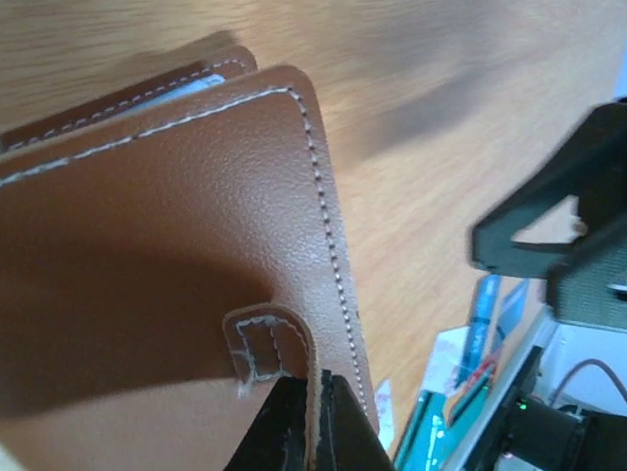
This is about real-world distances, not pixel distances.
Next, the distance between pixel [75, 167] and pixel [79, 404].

4.8 cm.

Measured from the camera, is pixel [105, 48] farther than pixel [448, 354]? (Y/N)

N.

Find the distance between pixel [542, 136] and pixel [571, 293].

26.6 cm.

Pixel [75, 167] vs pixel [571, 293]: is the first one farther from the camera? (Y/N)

N.

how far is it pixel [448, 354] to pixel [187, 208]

26.2 cm.

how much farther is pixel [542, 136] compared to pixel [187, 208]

26.3 cm.

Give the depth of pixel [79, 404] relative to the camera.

9.4 cm.

